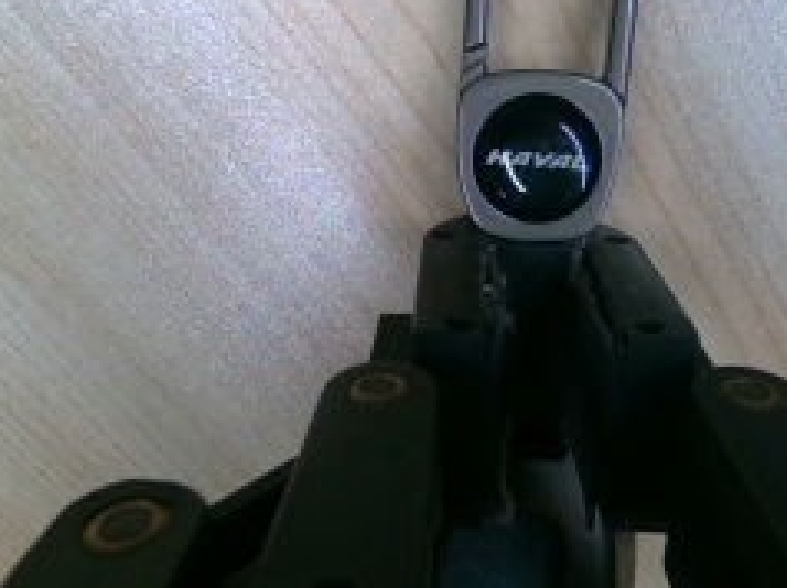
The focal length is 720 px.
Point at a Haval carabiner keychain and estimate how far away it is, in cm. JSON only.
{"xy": [537, 113], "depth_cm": 7.5}
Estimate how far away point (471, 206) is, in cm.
8.0
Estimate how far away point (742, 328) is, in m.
0.112
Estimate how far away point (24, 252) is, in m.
0.107
